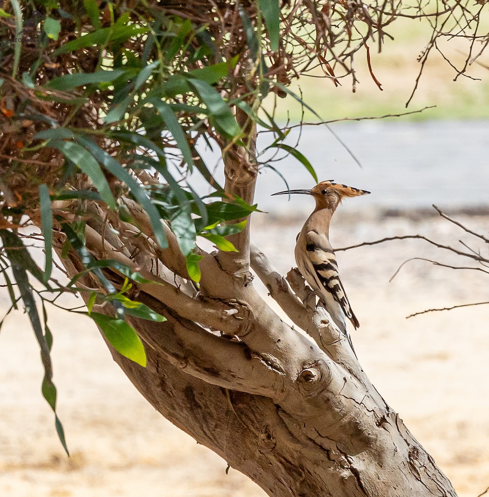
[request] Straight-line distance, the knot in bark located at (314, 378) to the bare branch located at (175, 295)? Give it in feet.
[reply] 0.8 ft
